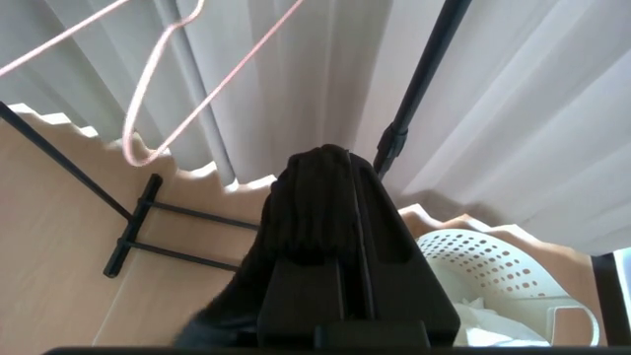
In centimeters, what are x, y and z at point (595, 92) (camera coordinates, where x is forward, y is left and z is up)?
(61.9, -55.4, 17.0)

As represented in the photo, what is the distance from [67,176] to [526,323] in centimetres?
171.6

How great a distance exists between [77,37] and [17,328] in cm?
95.4

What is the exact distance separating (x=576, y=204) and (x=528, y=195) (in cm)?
13.5

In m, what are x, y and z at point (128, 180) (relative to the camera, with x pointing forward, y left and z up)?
(1.300, 0.756, -0.010)

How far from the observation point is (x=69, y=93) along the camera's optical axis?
107.9cm

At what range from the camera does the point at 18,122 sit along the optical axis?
2.227 feet

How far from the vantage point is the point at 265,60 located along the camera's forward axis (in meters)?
0.748

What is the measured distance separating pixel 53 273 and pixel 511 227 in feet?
5.613

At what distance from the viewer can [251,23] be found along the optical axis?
668mm

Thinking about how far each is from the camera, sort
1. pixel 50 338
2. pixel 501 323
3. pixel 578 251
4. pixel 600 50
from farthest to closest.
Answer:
pixel 578 251, pixel 50 338, pixel 501 323, pixel 600 50

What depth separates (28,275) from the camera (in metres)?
1.108

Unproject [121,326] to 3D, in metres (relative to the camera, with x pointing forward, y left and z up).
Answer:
(1.056, 0.640, -0.496)

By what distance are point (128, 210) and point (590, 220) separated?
1.642 metres

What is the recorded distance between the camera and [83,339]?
103.4 cm

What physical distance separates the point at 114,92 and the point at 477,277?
4.374ft

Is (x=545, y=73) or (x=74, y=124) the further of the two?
(x=74, y=124)

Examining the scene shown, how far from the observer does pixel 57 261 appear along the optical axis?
3.724 ft

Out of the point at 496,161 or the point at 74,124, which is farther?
the point at 74,124

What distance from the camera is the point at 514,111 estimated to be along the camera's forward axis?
0.728 meters

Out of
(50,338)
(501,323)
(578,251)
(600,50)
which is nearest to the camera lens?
(600,50)

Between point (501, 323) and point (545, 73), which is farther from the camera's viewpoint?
point (501, 323)

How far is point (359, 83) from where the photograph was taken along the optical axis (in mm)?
737
